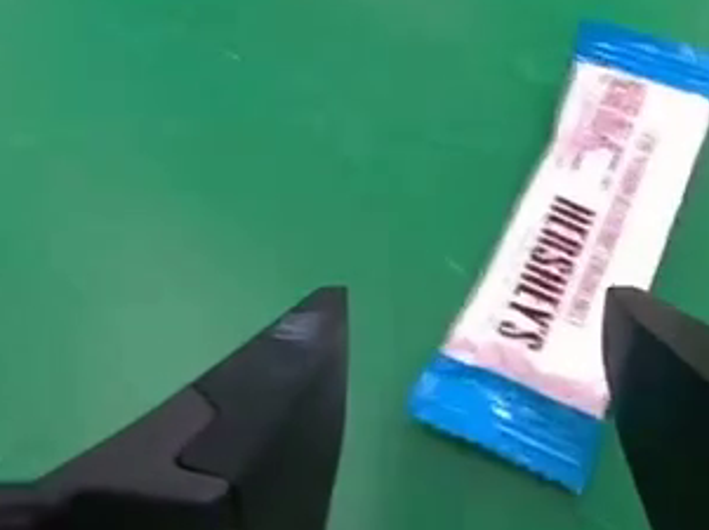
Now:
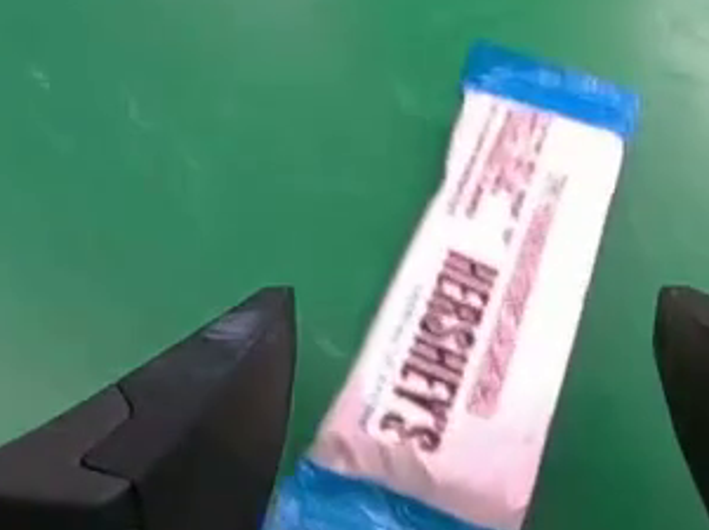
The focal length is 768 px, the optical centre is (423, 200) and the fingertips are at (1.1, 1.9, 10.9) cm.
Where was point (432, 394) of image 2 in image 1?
[538, 307]
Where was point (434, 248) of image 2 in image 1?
[544, 194]
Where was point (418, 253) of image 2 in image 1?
[531, 197]
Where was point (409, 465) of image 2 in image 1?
[518, 360]
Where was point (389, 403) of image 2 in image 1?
[505, 314]
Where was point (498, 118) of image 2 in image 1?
[602, 86]
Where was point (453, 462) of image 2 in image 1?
[553, 359]
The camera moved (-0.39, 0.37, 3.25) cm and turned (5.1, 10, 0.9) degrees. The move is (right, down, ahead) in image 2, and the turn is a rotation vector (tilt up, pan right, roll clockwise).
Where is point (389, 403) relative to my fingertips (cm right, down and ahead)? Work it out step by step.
Match in image 1: (505, 314)
Lens distortion: small, but there's too little parallax to triangulate reliably
Depth ≈ 11.4 cm
Right of the camera = (x - centre x) × depth / focal length = (389 - 423) × 11.4 / 768 = -0.5 cm
Down from the camera = (y - centre y) × depth / focal length = (403 - 200) × 11.4 / 768 = 3.0 cm
Offset = (right, down, depth) - fingertips = (-0.5, 3.0, 11.4) - (1.1, 1.9, 10.9) = (-1.6, 1.1, 0.5) cm
Between the fingers? maybe
